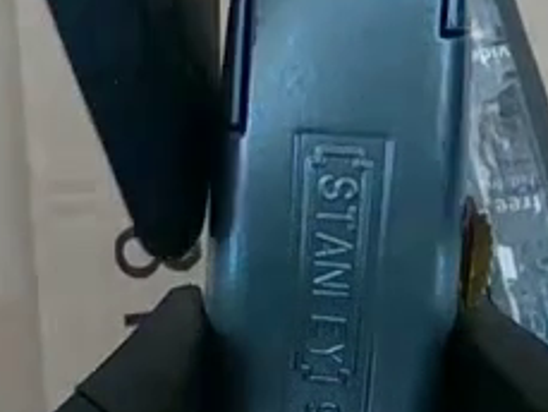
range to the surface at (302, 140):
8.4 cm
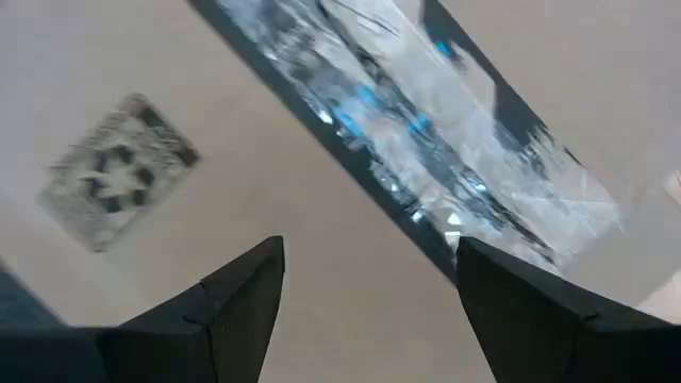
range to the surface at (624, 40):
23.6 cm
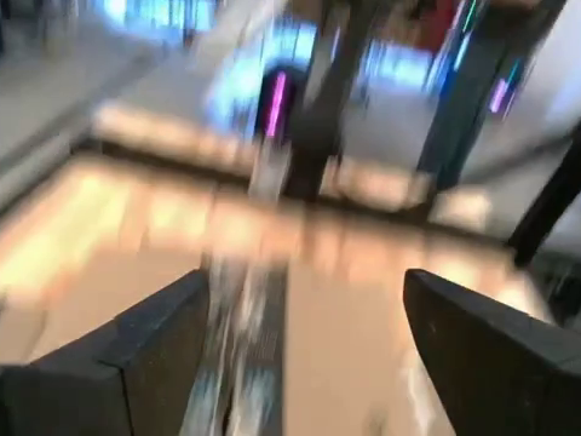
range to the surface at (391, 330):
46.8 cm
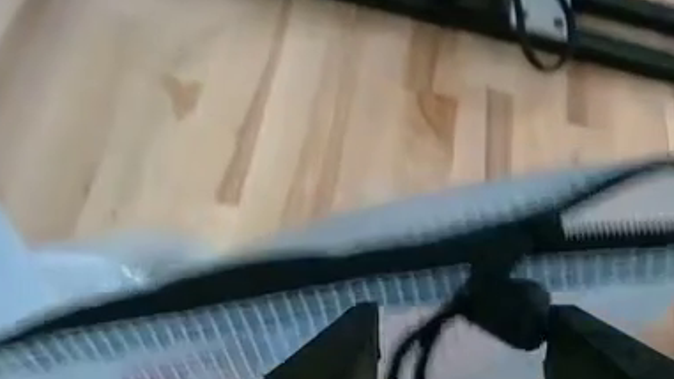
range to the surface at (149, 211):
36.5 cm
